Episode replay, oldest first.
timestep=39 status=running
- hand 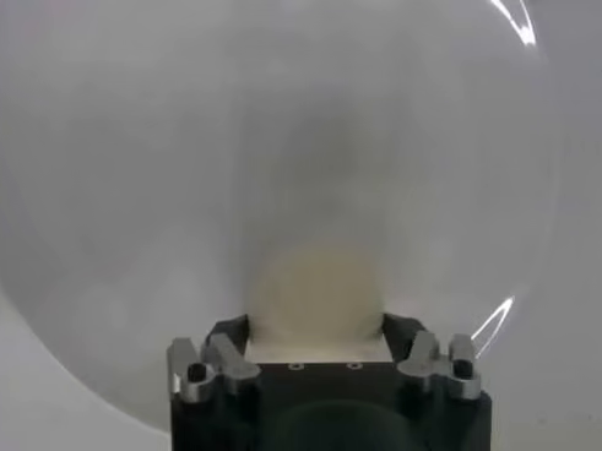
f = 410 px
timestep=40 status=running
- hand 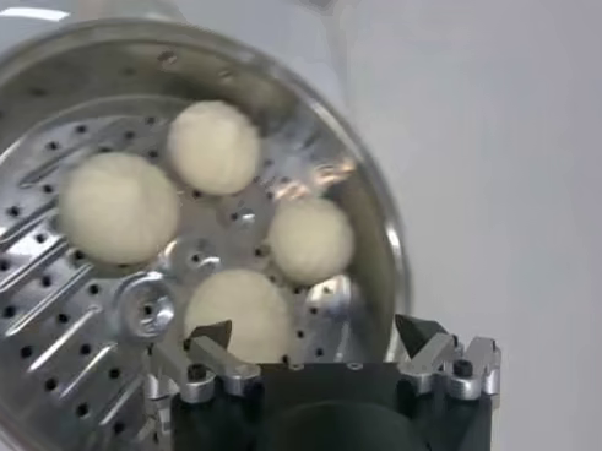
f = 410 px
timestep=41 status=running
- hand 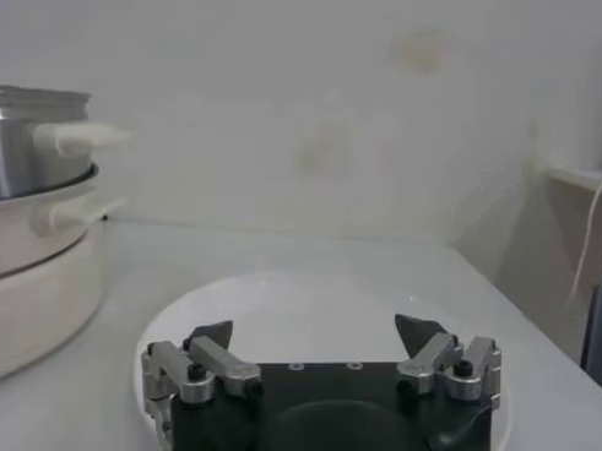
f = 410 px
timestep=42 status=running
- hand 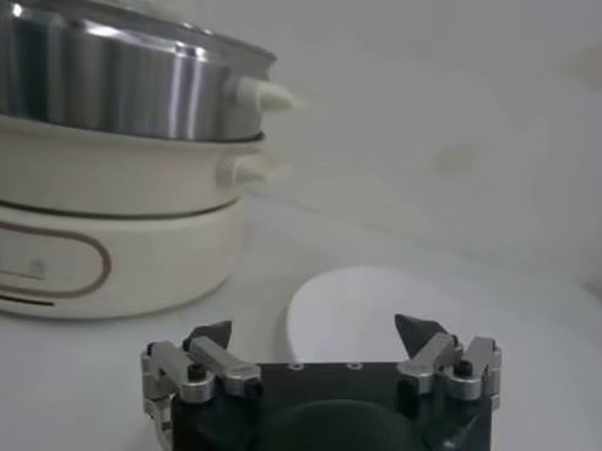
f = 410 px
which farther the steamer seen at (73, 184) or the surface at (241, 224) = The surface at (241, 224)
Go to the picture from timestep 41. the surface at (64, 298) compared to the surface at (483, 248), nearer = The surface at (64, 298)
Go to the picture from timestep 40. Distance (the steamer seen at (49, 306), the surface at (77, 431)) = 7 cm
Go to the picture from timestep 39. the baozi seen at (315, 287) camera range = 23 cm
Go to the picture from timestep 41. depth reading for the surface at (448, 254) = 69 cm
